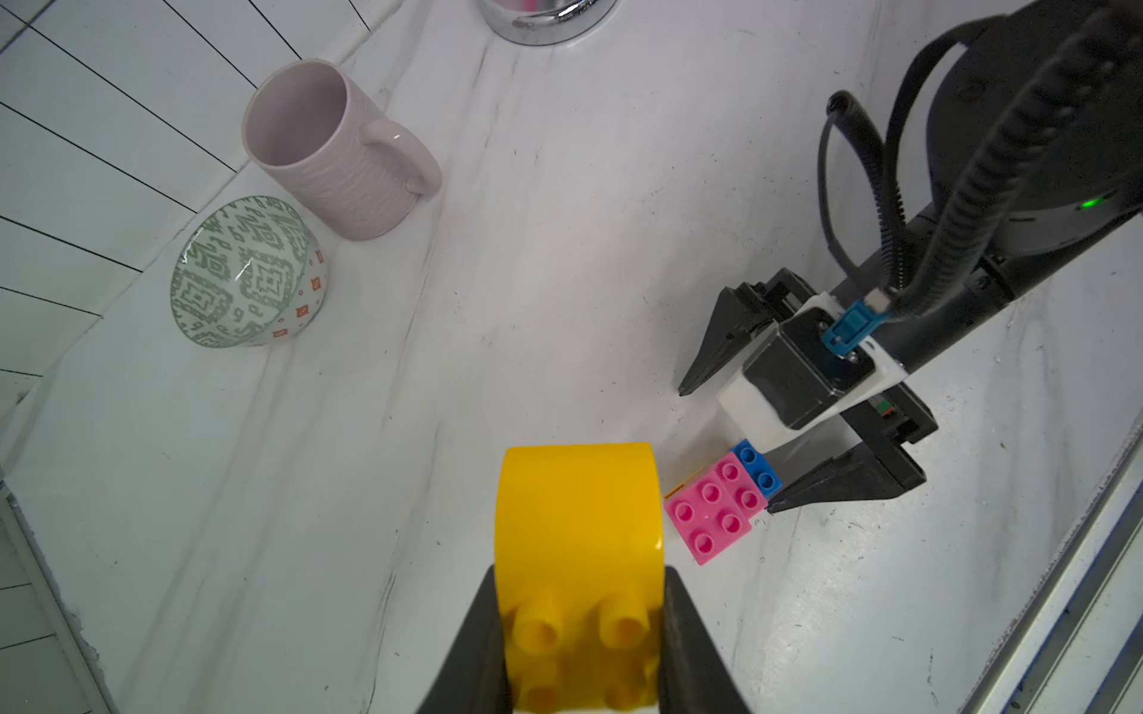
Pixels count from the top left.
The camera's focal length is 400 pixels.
- Would you say the lilac mug near (343, 157) is wider than 4cm?
- Yep.
- What distance is the patterned bowl near (247, 281) from the camera at?
- About 33.5cm.
- Say how far the patterned bowl near (247, 281) is from the lilac mug near (343, 157).
- About 14.0cm.
- Depth estimate for the lilac mug near (343, 157), please.
- About 28.7cm.
